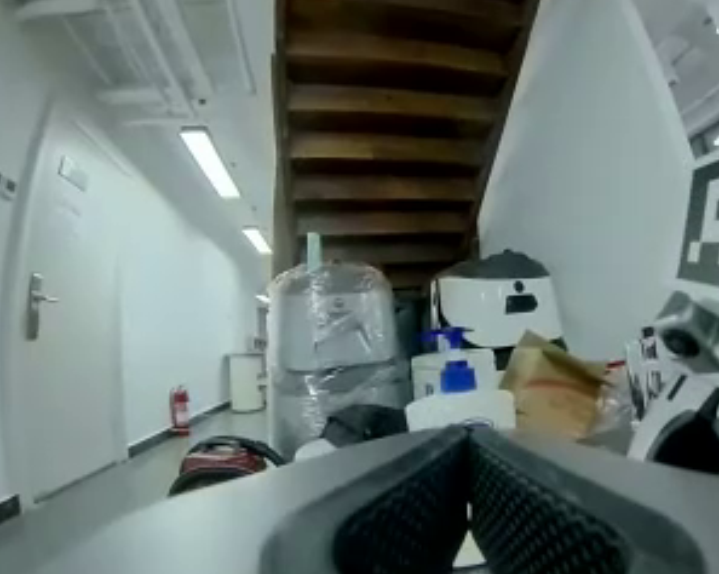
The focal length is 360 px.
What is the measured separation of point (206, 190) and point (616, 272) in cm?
391.0

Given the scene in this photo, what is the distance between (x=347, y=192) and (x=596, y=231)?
1404 millimetres

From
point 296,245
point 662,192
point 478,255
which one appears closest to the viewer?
point 662,192

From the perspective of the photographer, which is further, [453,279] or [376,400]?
[453,279]

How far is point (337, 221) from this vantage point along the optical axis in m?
2.360

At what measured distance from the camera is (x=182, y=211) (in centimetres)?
359.4

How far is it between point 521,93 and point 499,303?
1.328m

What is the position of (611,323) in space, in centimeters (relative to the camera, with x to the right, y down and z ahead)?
(100.6, 16.9, 126.1)

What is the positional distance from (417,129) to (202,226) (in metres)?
3.003

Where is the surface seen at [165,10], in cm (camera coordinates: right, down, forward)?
(-99.2, -124.9, 145.4)

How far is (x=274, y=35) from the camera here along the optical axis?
146.3cm

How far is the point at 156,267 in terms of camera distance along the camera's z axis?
3104 millimetres

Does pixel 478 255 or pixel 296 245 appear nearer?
pixel 296 245

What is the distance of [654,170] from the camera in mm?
961

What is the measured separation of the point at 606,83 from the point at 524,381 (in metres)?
1.242

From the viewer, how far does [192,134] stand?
8.075 ft

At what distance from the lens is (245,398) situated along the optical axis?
4570 mm

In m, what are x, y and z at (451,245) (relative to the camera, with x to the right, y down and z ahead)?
(0.660, -0.298, 2.596)

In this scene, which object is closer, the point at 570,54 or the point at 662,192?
the point at 662,192

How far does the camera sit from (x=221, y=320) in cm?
469.8

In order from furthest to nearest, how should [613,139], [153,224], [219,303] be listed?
[219,303] > [153,224] > [613,139]

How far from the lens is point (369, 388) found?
4.584 ft

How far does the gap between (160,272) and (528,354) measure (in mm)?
3108
